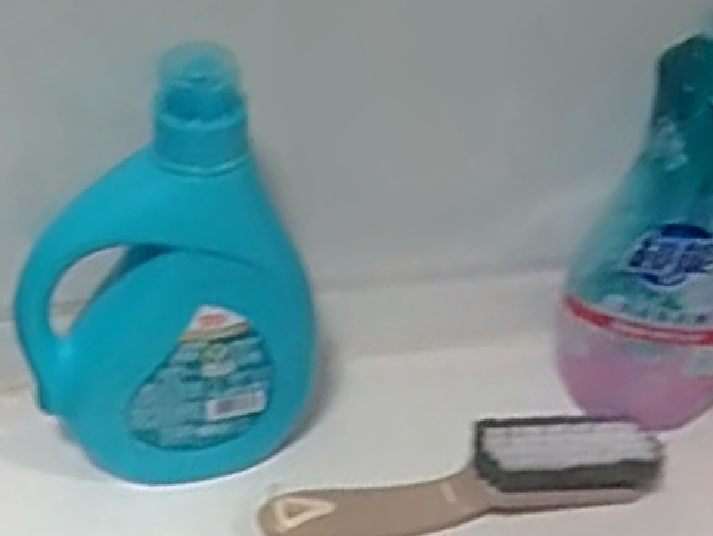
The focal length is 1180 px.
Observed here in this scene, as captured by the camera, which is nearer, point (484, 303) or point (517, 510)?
point (517, 510)

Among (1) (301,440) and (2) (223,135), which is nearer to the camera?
(2) (223,135)

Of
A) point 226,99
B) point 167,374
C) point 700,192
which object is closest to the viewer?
point 226,99

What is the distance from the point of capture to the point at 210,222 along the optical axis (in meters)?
0.551

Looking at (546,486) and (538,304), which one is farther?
(538,304)

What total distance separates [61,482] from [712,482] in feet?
1.236

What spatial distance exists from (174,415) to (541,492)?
7.80 inches

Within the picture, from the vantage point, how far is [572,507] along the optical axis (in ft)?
2.100

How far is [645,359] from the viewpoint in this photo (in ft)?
2.219

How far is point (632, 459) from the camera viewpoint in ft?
2.114

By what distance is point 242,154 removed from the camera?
545mm

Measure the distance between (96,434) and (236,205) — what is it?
0.151 meters

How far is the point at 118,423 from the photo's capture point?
599mm

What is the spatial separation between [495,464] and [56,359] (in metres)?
0.233

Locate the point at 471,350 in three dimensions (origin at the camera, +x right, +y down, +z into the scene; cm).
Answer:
(7.2, 5.2, 74.7)

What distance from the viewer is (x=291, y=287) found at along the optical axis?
58.6 cm

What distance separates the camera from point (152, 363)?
1.906 ft

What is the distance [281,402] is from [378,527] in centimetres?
8.4

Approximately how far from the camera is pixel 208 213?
0.549 metres

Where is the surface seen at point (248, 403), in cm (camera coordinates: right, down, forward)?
(-5.7, 7.2, 61.8)

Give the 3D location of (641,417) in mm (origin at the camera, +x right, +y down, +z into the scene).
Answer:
(163, 86, 692)

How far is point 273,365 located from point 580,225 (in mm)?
221

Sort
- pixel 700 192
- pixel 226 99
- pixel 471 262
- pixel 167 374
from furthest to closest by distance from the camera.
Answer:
1. pixel 471 262
2. pixel 700 192
3. pixel 167 374
4. pixel 226 99
